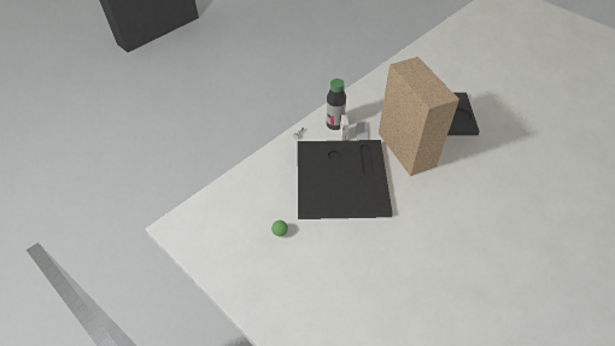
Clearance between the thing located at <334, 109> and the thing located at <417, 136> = 8.1 centimetres
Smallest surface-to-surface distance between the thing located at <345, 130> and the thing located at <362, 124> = 2.2 centimetres
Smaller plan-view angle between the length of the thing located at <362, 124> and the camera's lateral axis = 88 degrees
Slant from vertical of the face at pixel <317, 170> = 90 degrees
